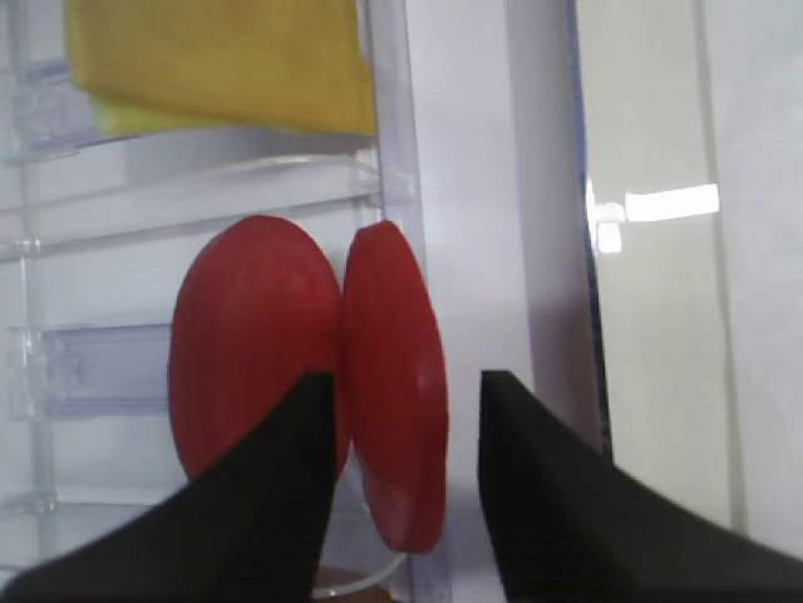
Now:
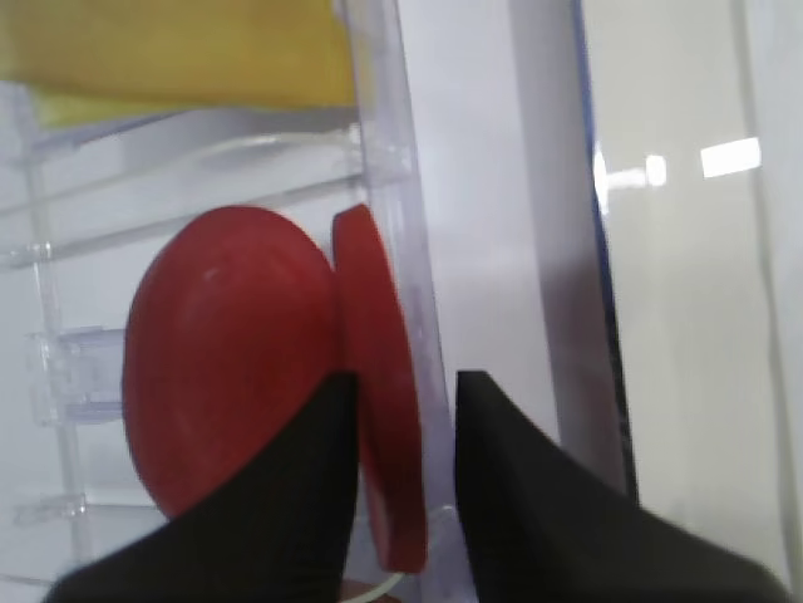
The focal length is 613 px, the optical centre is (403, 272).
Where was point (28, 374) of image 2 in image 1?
[4, 370]
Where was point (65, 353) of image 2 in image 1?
[49, 349]
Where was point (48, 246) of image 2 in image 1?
[37, 243]
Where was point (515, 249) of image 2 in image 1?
[505, 272]
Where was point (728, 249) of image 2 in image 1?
[691, 283]
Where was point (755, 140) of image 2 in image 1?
[715, 187]
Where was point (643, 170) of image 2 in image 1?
[622, 205]
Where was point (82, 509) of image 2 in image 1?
[51, 507]
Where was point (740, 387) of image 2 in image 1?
[697, 402]
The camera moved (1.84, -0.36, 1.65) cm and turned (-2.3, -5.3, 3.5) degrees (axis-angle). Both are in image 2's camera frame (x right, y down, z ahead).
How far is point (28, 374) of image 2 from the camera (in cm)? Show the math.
In image 1: (4, 370)
Lens distortion: small
With the camera's turn undone = (4, 370) rotated by (2.3, 5.3, -3.5) degrees = (88, 362)
Disparity in x = 88 - 28 = 60 px
Pixels from centre = 88 - 403 = -315 px
Depth = (focal length * move right - pixels from centre * move ahead) / disparity = (613 * 1.84 - (-315) * 1.65) / 60 = (1127.92 - (-519.75)) / 60 = 1647.67 / 60 = 27.5 cm
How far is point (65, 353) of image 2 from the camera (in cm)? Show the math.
In image 1: (49, 349)
Lens distortion: small
With the camera's turn undone = (49, 349) rotated by (2.3, 5.3, -3.5) degrees = (127, 340)
Disparity in x = 127 - 65 = 62 px
Pixels from centre = 127 - 403 = -276 px
Depth = (focal length * move right - pixels from centre * move ahead) / disparity = (613 * 1.84 - (-276) * 1.65) / 62 = (1127.92 - (-455.4)) / 62 = 1583.32 / 62 = 25.5 cm
